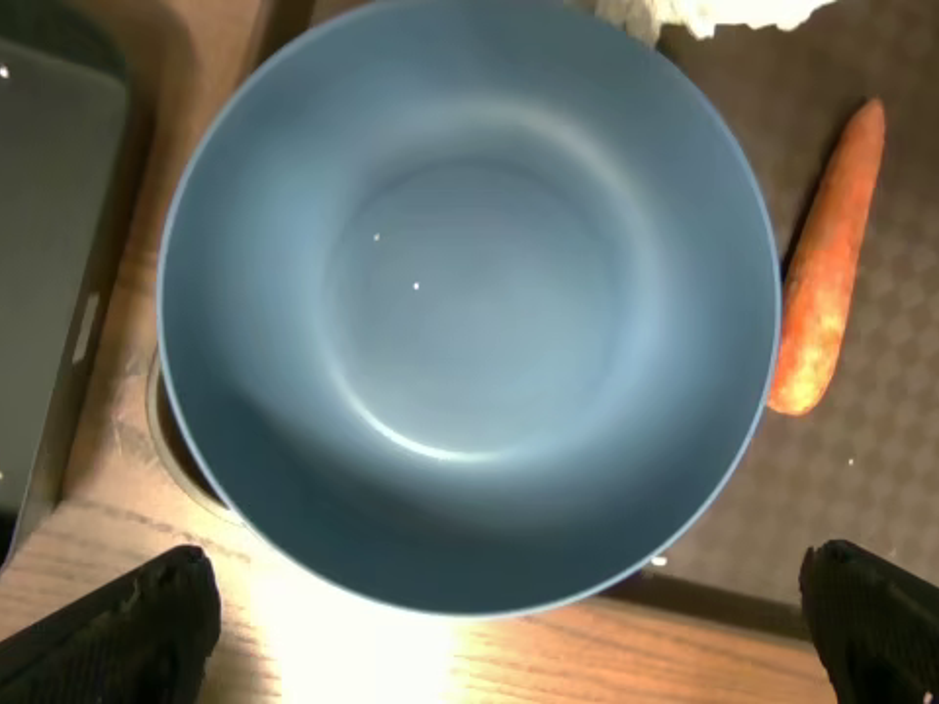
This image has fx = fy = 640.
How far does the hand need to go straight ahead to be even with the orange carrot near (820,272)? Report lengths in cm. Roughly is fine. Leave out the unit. 17
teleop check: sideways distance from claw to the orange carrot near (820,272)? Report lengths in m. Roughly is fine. 0.13 right
